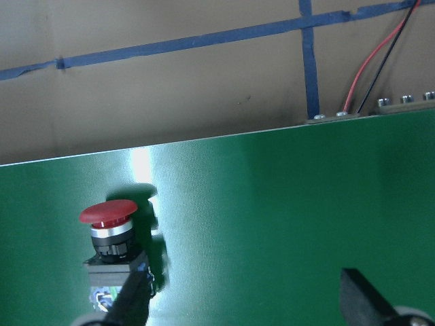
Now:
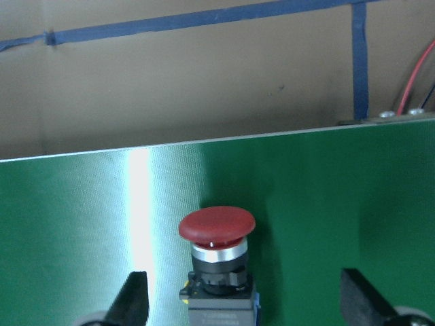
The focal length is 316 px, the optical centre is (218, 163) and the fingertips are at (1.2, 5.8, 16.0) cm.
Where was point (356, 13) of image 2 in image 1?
[305, 36]
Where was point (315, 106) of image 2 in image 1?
[277, 112]
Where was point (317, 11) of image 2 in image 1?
[274, 36]
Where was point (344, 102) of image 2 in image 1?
[299, 108]
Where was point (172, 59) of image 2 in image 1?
[158, 77]
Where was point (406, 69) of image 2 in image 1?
[348, 80]
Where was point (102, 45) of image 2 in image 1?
[102, 67]
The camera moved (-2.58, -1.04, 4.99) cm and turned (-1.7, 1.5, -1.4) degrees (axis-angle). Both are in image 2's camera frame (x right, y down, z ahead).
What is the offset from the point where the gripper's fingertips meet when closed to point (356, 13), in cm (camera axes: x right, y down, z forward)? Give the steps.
Same point in image 1: (305, 36)
Lens distortion: small
With the camera's turn undone = (305, 36) rotated by (1.7, -1.5, 1.4) degrees = (300, 28)
Disparity in x = 300 - 356 = -56 px
Pixels from centre = 300 - 218 = 82 px
Depth = (focal length × move right - pixels from centre × move ahead) / disparity = (316 × (-2.58) - 82 × 4.99) / (-56) = (-815.28 - 409.18) / (-56) = -1224.46 / (-56) = 21.9 cm
Right of the camera = (x - centre x) × depth / focal length = (356 - 218) × 21.9 / 316 = 9.6 cm
Down from the camera = (y - centre y) × depth / focal length = (13 - 163) × 21.9 / 316 = -10.4 cm
From the fingertips = (right, down, depth) - fingertips = (9.6, -10.4, 21.9) - (1.2, 5.8, 16.0) = (8.4, -16.2, 5.9) cm
Between the fingers? no
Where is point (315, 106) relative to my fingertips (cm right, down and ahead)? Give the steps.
Same point in image 1: (277, 112)
Lens distortion: small
With the camera's turn undone = (277, 112) rotated by (1.7, -1.5, 1.4) degrees = (270, 104)
Disparity in x = 270 - 315 = -45 px
Pixels from centre = 270 - 218 = 52 px
Depth = (focal length × move right - pixels from centre × move ahead) / disparity = (316 × (-2.58) - 52 × 4.99) / (-45) = (-815.28 - 259.48) / (-45) = -1074.76 / (-45) = 23.9 cm
Right of the camera = (x - centre x) × depth / focal length = (315 - 218) × 23.9 / 316 = 7.3 cm
Down from the camera = (y - centre y) × depth / focal length = (106 - 163) × 23.9 / 316 = -4.3 cm
From the fingertips = (right, down, depth) - fingertips = (7.3, -4.3, 23.9) - (1.2, 5.8, 16.0) = (6.1, -10.1, 7.9) cm
Between the fingers? no
